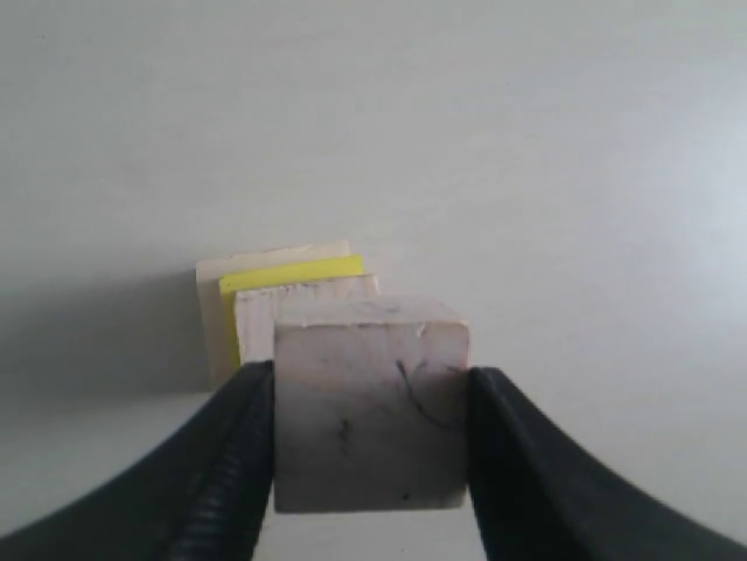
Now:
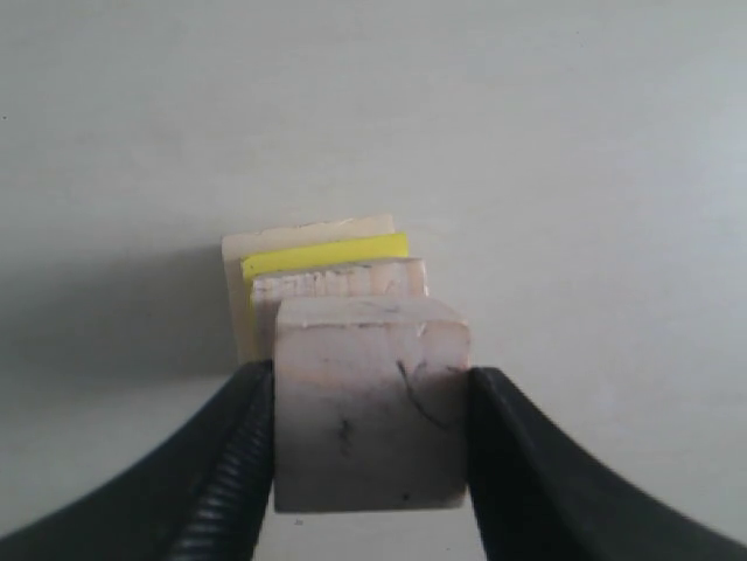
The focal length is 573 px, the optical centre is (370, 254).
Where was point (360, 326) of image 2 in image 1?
moved
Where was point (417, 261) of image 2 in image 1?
[371, 276]
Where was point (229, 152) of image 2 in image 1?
[197, 186]
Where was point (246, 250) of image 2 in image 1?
[220, 272]
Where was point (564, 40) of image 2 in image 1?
[494, 87]
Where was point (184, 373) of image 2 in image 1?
[156, 391]
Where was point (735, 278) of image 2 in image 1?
[648, 292]
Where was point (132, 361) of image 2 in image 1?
[105, 381]
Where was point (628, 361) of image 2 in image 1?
[559, 368]
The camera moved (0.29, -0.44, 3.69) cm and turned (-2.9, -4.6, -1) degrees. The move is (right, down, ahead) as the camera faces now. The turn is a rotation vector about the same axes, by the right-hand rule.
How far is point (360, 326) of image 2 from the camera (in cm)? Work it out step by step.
In image 1: it moved, so can't triangulate
Estimated depth: about 10.9 cm
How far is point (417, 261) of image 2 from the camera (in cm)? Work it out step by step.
In image 1: (371, 276)
Lens distortion: small
Without the rotation = (371, 276) rotated by (2.9, 4.6, 1) degrees = (417, 247)
Disparity in y = 247 - 261 = -14 px
Pixels from centre = 247 - 254 = -7 px
Depth = (focal length * move down - pixels from centre * move ahead) / disparity = (573 * (-0.44) - (-7) * 3.69) / (-14) = (-252.12 - (-25.83)) / (-14) = -226.29 / (-14) = 16.2 cm
